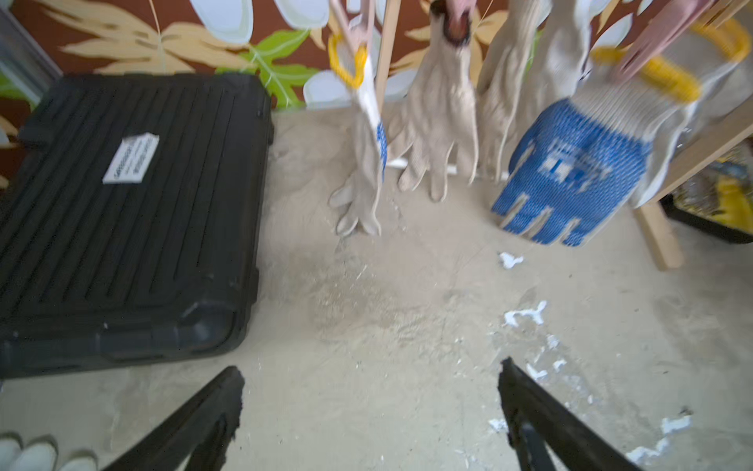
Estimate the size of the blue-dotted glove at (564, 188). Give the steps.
Real size ≈ 15.6 cm
Endpoints: (536, 242), (600, 123)
Apparent size = √((600 − 536)² + (242 − 123)²) = 135 px
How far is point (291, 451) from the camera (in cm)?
24.3
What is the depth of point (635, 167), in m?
0.240
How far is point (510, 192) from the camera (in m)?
0.328
